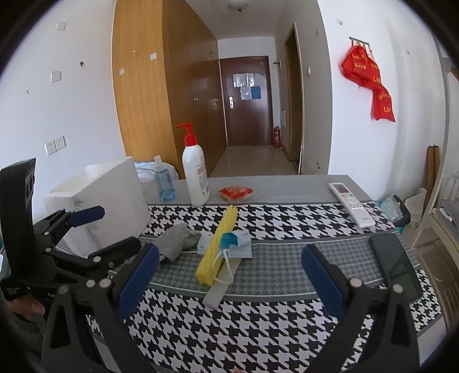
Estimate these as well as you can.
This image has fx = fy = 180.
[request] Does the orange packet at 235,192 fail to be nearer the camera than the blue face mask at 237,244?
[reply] yes
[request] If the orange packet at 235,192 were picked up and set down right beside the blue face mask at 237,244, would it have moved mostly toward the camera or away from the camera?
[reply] toward the camera
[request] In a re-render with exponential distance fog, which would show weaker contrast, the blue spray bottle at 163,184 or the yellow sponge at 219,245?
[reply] the blue spray bottle
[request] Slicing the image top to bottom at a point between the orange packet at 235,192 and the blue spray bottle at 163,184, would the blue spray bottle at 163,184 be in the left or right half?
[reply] left
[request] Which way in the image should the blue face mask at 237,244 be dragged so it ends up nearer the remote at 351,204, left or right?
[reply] right
